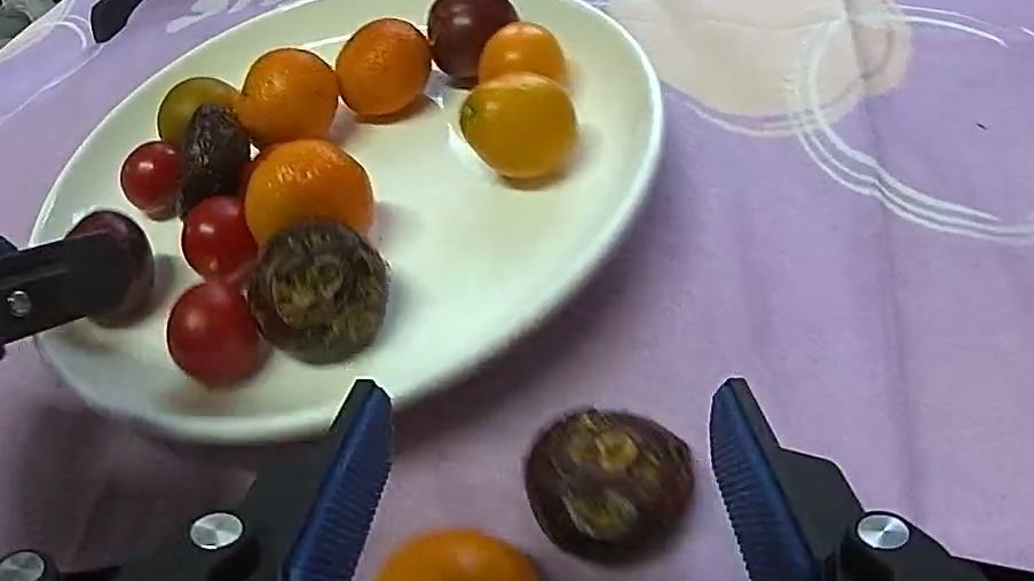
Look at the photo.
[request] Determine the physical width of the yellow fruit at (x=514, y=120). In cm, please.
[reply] 4.0 centimeters.
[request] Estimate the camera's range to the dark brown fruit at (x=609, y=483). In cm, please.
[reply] 15.9 centimeters.
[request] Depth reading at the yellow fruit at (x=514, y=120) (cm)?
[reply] 24.4 centimeters.
